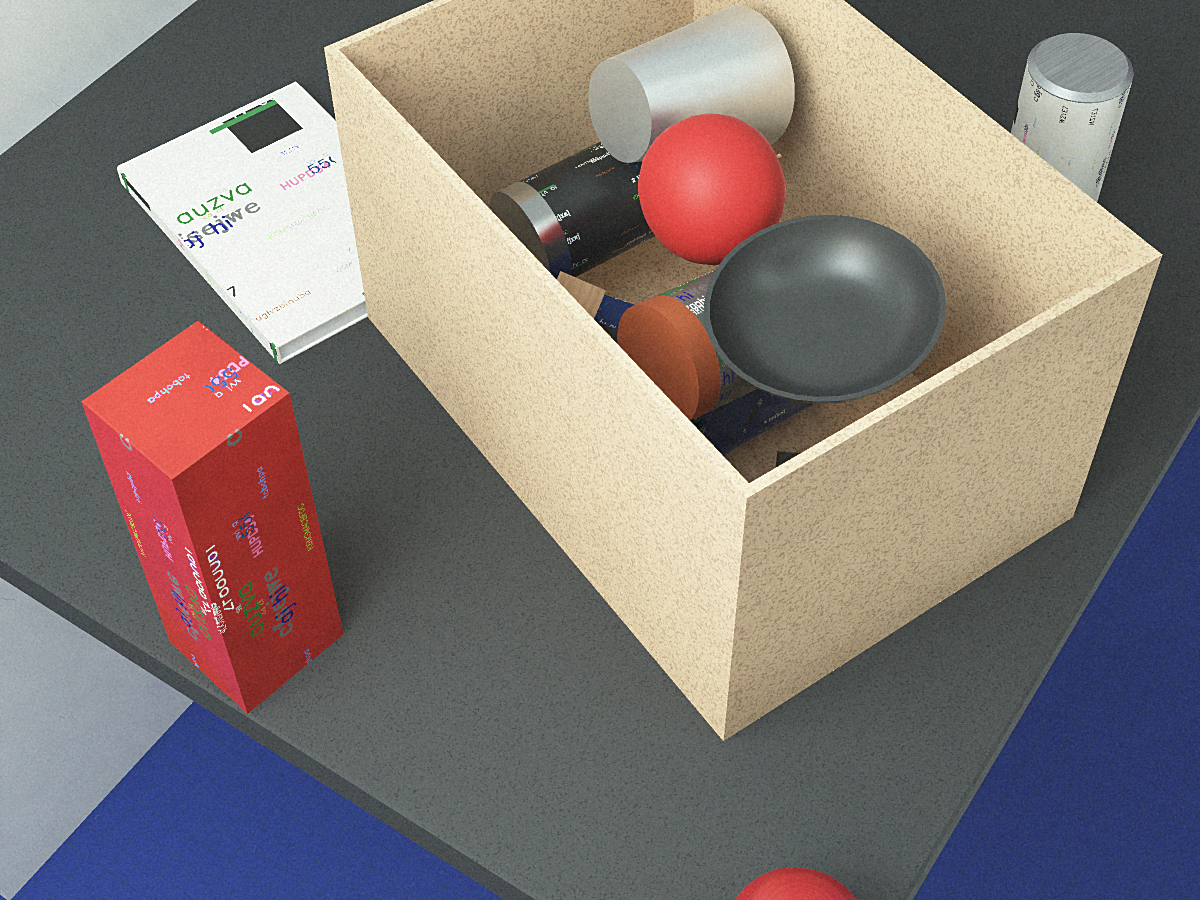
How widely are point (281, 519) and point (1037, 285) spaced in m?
0.423

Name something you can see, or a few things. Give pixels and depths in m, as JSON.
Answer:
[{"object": "box", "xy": [219, 511], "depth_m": 0.852}, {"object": "can", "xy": [1073, 105], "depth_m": 1.110}]

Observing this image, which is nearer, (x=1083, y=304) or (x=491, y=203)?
(x=1083, y=304)

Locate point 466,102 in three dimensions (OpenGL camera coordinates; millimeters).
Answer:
(-80, 209, -1073)

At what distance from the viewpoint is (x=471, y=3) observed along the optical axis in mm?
1022

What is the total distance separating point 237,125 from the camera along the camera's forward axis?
4.107ft

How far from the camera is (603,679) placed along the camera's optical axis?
99.0cm

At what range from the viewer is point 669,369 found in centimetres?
94.2

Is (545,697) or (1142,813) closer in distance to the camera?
(545,697)

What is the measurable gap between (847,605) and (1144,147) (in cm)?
49.7

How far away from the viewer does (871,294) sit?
0.941 metres

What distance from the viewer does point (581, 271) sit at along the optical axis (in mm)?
1073

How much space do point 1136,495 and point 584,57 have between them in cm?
42.9

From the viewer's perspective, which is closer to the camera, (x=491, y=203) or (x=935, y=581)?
(x=935, y=581)

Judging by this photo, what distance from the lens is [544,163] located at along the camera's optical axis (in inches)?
45.39

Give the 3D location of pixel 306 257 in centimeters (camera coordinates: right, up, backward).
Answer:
(-19.3, 12.6, -117.2)

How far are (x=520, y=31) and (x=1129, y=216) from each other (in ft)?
1.453

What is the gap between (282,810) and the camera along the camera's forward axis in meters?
1.835
